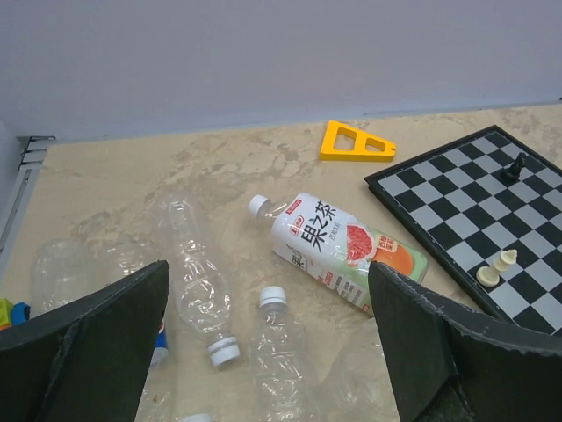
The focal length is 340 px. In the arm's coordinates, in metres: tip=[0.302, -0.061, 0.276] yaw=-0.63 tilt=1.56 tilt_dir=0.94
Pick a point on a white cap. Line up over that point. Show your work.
White cap: pixel (272, 294)
Spot straight below the gripper: (266, 406)
Gap right in the image ≈ 0.003 m
Gap up in the image ≈ 0.106 m
Image right, in the arm's axes = (cos(yaw), sin(yaw)) = (cos(-0.63), sin(-0.63)) = (0.808, -0.589)
Image up, in the arm's axes = (-sin(yaw), cos(yaw)) = (0.589, 0.808)
Move = gap right * image right + gap up * image up = 0.003 * (0.808, -0.589) + 0.106 * (0.589, 0.808) = (0.065, 0.084) m
New position = tip + move = (0.302, -0.061) + (0.065, 0.084) = (0.367, 0.023) m
Distance to move = sqrt(0.065^2 + 0.084^2) = 0.106 m
Lined up before the move (within 0.02 m)? 0.106 >= 0.02, so no
